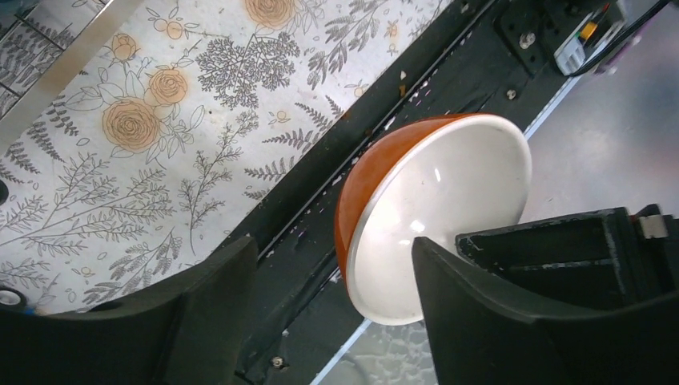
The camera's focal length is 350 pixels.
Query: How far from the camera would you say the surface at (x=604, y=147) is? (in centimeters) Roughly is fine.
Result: Close to 40 centimetres.
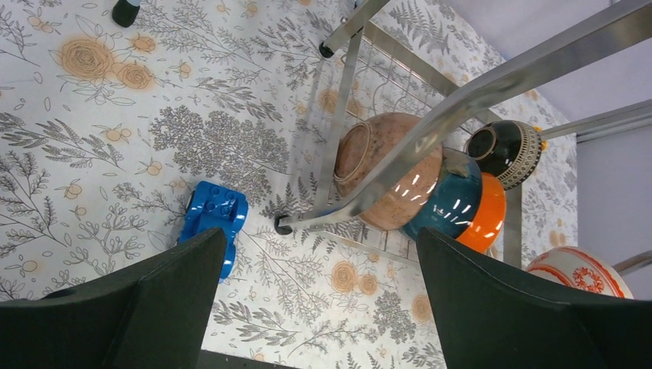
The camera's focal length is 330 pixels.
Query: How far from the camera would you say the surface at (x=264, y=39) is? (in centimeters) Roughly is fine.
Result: Close to 42 centimetres.
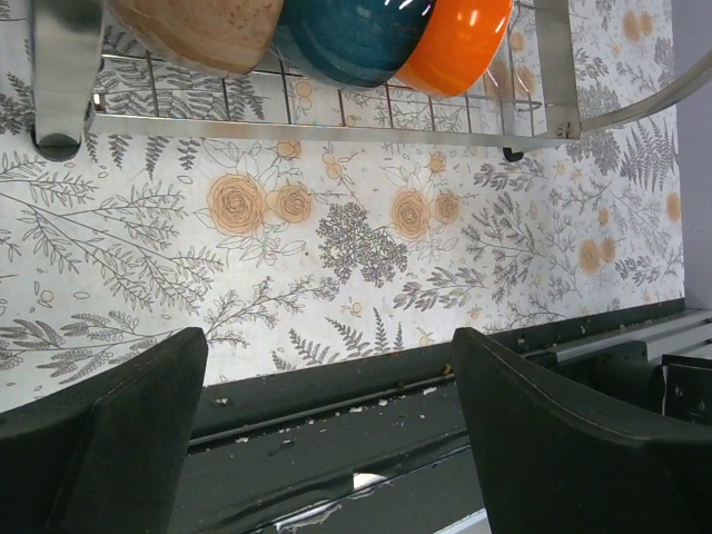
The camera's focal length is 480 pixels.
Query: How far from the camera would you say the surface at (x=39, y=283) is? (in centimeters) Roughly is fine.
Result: Close to 24 centimetres.
